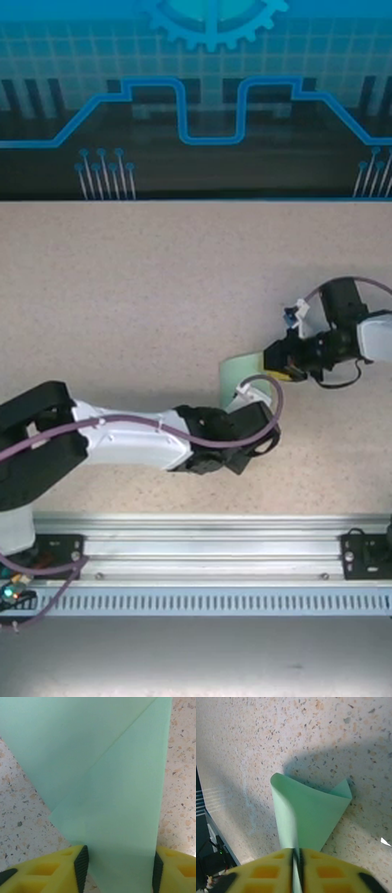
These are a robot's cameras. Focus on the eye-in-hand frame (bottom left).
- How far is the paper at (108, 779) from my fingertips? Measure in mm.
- 46 millimeters
